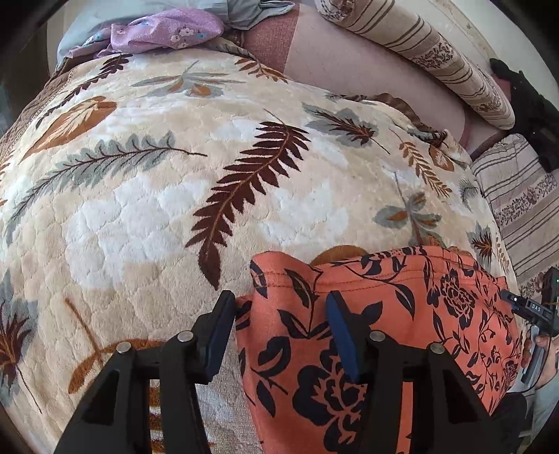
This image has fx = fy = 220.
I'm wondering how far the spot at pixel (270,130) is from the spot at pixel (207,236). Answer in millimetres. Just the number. 152
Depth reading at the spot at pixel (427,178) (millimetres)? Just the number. 320
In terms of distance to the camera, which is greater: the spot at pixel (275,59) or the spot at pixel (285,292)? spot at pixel (275,59)
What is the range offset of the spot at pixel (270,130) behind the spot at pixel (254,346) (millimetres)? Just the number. 127
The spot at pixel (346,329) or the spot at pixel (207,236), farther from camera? spot at pixel (207,236)
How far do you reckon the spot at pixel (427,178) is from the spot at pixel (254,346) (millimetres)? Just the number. 404
